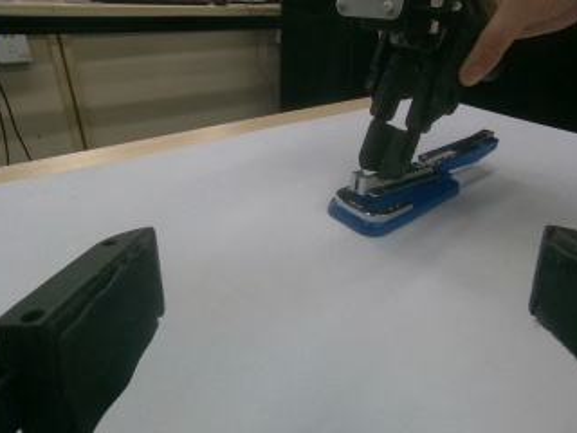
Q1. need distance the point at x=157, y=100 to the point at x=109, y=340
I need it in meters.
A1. 1.604

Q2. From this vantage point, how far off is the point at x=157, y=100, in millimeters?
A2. 1531

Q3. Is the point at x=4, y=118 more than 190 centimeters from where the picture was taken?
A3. no

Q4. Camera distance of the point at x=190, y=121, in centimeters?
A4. 165.4

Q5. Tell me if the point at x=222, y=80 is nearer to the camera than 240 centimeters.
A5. yes

